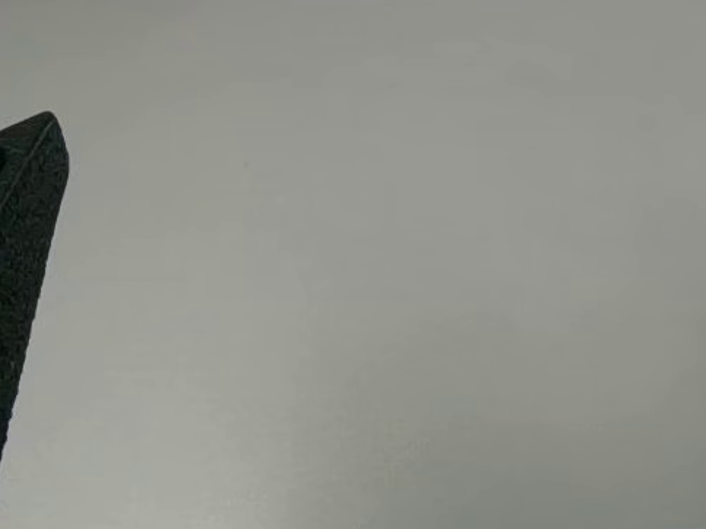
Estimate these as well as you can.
Operator: What's the distance to the spot at pixel column 202, row 398 from the camera position?
Robot: The range from the camera to the spot at pixel column 202, row 398 is 26.6 centimeters.
Operator: distance camera the spot at pixel column 536, row 510
Robot: The camera sees the spot at pixel column 536, row 510 at a depth of 23.1 centimeters.
Operator: What's the z-distance of the spot at pixel column 452, row 423 from the camera?
Robot: The range from the camera to the spot at pixel column 452, row 423 is 24.9 centimeters.
Operator: What depth would a depth sensor at the camera report for the spot at pixel column 70, row 83?
Robot: Seen from the camera, the spot at pixel column 70, row 83 lies at a depth of 37.7 centimeters.
Operator: From the spot at pixel column 282, row 370, how far is the spot at pixel column 536, row 510?
Robot: The spot at pixel column 536, row 510 lies at a distance from the spot at pixel column 282, row 370 of about 7.9 centimeters.
Operator: Need depth of the spot at pixel column 340, row 242 from the camera.
Robot: The spot at pixel column 340, row 242 lies at roughly 29.7 centimeters from the camera.
